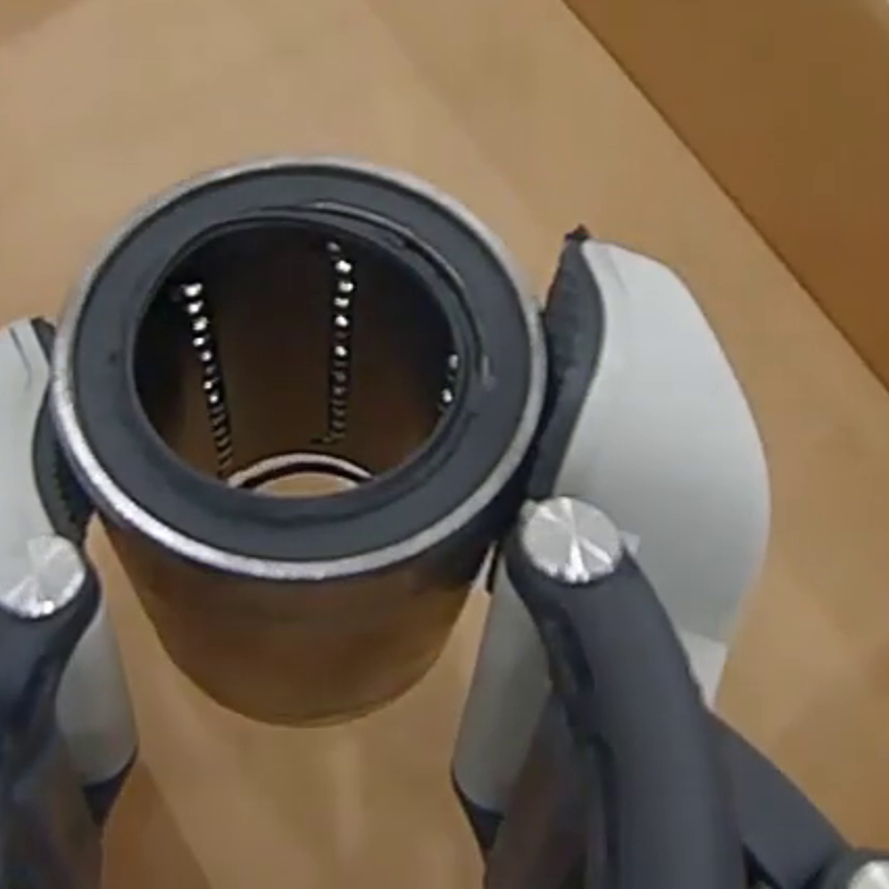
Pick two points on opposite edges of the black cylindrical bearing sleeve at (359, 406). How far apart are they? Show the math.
True size ≈ 5.1 cm
Edges: (112, 536), (537, 313)
Apparent size = sqrt((537 - 112)^2 + (536 - 313)^2) = 480 px
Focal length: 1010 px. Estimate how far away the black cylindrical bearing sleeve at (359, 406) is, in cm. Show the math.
Distance = focal length * true size / apparent size = 1010 * 5.1 / 480 = 10.7 cm
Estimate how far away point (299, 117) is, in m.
0.246
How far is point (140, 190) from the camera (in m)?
0.239
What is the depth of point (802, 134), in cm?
21.1
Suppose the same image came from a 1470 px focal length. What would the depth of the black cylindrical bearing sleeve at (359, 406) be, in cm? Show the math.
Distance = focal length * true size / apparent size = 1470 * 5.1 / 480 = 15.6 cm
